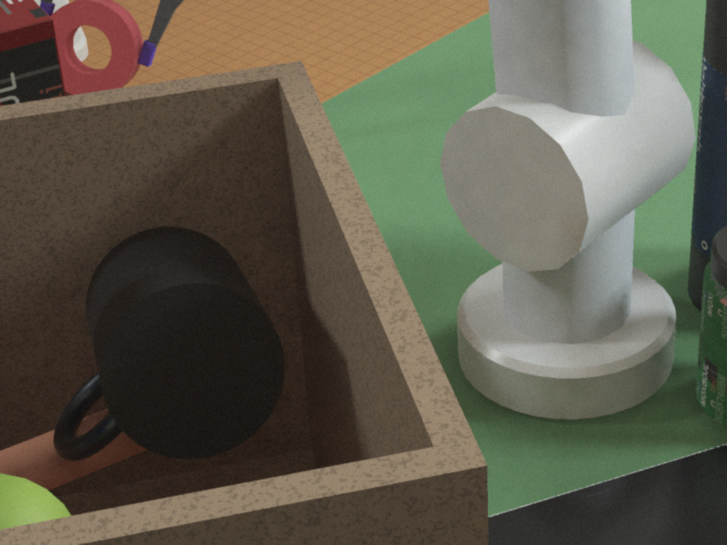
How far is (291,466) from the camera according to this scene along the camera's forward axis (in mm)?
870

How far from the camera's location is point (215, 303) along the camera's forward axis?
0.687m

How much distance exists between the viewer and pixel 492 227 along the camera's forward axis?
85.8 centimetres

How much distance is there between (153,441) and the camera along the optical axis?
27.41 inches

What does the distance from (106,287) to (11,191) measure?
6.9 centimetres

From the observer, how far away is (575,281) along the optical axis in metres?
0.870

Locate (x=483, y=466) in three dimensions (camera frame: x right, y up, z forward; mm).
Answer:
(38, -61, 529)

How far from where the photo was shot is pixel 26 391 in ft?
2.694

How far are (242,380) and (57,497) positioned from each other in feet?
0.674

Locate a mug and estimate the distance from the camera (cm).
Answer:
[174, 351], 68.8 cm

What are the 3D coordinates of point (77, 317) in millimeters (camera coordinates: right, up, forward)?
(-137, -22, 805)

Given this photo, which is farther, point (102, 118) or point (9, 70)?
point (9, 70)

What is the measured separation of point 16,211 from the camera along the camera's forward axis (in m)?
0.767

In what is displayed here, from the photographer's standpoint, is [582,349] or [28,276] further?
[582,349]

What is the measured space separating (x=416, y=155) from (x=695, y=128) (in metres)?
0.193

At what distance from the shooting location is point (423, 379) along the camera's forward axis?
1.864 ft

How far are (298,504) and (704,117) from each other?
0.468 metres
